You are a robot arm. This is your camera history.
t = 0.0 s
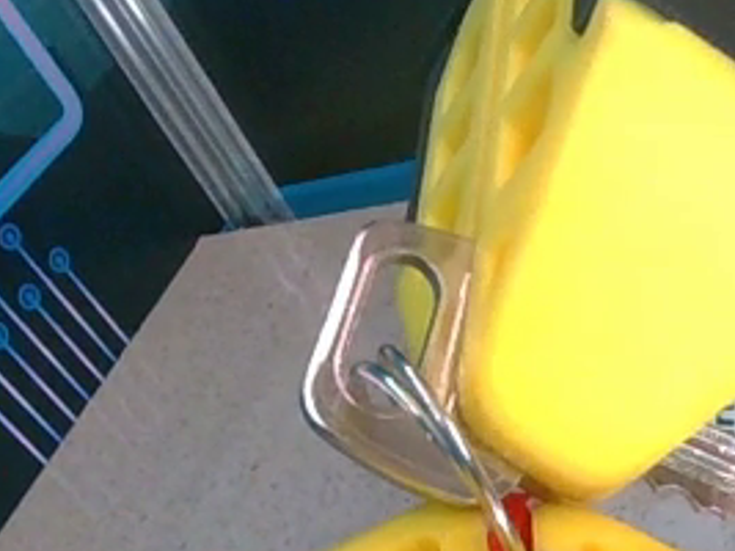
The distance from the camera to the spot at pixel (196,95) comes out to 869 millimetres.
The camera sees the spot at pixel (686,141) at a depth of 82 millimetres.
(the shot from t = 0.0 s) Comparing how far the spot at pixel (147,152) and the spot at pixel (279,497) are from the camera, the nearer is the spot at pixel (279,497).
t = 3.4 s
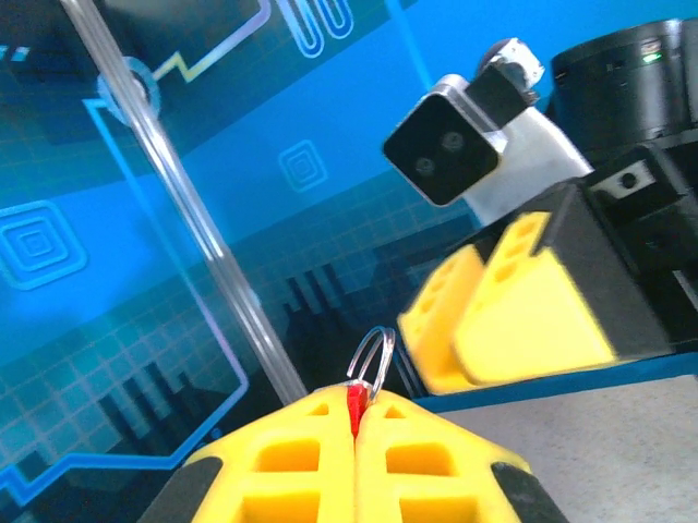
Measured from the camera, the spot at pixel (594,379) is 623 millimetres away.
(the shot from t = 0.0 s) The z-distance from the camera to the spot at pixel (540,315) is 85 millimetres.
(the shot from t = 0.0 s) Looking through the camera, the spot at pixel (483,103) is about 111 millimetres away.
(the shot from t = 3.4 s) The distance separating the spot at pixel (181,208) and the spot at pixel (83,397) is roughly 373 millimetres.
